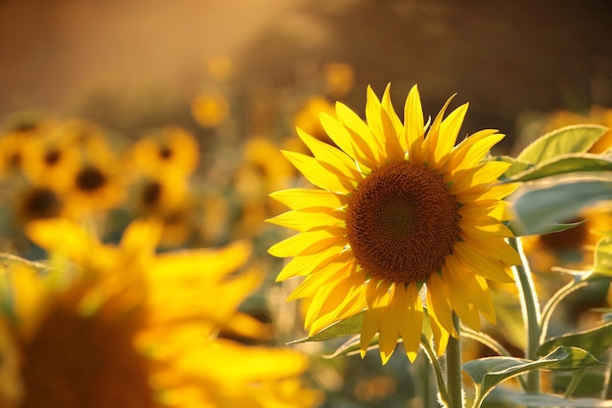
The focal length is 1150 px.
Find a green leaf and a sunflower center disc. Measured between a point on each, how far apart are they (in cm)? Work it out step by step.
Green leaf: pixel (561, 143), depth ≈ 81.8 cm
Sunflower center disc: pixel (402, 222), depth ≈ 81.3 cm
Difference across the image ≈ 12.7 cm
Depth difference = 81.8 − 81.3 = 0.5 cm
Distance = √(difference across the image² + depth difference²) = √(12.7² + 0.5²) = 12.7 cm
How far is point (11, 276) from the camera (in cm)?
67.3
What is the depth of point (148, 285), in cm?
72.4
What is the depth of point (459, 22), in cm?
106.2
